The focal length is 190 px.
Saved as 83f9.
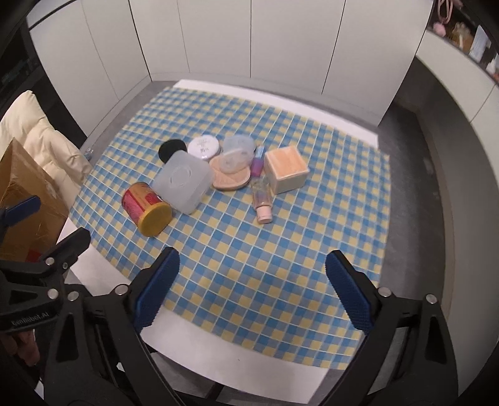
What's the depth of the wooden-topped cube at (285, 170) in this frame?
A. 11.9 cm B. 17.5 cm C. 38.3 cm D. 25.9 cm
D.
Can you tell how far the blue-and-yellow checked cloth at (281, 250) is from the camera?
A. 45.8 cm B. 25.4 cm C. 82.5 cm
B.
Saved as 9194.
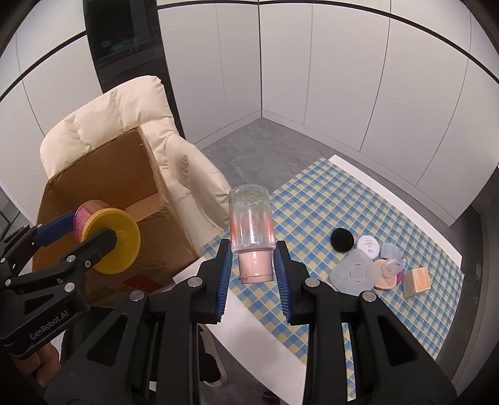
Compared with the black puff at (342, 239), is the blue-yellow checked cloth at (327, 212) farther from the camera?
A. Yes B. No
A.
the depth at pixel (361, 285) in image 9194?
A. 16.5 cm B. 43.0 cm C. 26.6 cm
C.
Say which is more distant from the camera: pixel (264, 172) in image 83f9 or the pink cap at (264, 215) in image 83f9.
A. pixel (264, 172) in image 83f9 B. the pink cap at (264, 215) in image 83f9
A.
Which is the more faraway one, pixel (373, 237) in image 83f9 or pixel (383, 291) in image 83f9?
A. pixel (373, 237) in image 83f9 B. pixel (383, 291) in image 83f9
A.
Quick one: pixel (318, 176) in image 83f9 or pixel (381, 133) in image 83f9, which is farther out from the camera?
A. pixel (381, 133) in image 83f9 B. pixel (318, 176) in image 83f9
A.
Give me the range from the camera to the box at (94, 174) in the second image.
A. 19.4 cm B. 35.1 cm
B.
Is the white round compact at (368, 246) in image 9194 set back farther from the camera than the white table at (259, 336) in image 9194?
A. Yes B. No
A.
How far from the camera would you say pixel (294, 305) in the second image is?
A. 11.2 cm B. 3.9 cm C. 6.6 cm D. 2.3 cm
C.
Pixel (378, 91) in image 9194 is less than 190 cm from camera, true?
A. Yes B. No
A.
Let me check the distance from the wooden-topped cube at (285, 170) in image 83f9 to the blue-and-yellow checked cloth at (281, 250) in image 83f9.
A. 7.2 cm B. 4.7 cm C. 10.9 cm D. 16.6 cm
C.
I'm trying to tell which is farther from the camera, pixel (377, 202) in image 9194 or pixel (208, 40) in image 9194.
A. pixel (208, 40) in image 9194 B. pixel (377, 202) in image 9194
A.
